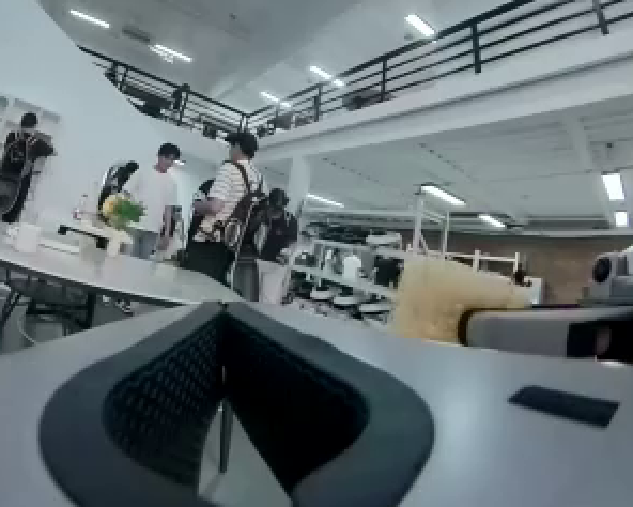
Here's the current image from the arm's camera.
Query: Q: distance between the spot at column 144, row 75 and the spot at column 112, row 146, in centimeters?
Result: Roughly 253 cm.
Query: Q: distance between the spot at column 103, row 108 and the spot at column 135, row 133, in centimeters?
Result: Roughly 62 cm.
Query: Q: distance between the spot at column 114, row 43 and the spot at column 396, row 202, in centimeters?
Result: Roughly 807 cm.
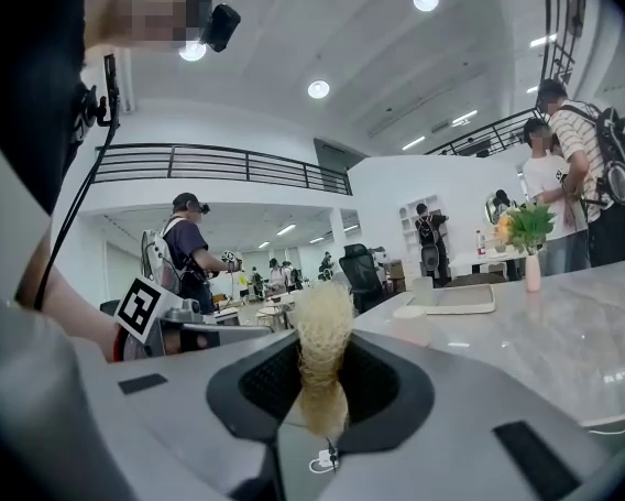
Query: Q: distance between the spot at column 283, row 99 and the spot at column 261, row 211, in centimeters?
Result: Roughly 348 cm.
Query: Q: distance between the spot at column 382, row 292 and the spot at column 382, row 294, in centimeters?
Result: Roughly 7 cm.
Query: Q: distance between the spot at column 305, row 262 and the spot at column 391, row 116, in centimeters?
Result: Roughly 658 cm.
